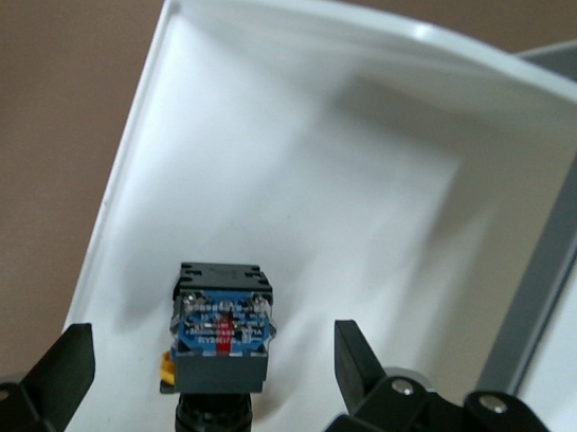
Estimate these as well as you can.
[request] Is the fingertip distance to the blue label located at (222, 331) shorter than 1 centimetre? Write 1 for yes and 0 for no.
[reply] 0
